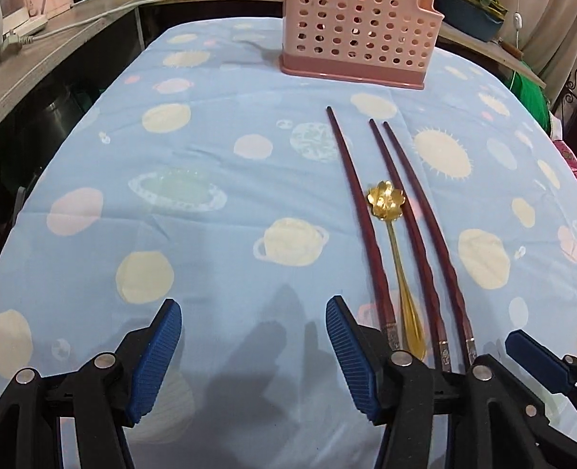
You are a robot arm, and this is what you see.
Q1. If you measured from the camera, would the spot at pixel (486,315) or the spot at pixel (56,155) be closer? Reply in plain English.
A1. The spot at pixel (486,315) is nearer.

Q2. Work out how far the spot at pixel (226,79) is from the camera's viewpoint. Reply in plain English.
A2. Roughly 0.278 metres.

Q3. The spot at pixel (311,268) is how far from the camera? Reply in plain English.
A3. Roughly 0.167 metres.

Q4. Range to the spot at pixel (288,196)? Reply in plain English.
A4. Somewhere near 0.194 metres.

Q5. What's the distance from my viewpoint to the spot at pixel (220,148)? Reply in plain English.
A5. Close to 0.214 metres.

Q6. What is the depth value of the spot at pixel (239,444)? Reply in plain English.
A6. Roughly 0.111 metres.

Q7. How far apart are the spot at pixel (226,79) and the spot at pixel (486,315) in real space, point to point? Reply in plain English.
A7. Close to 0.318 metres.

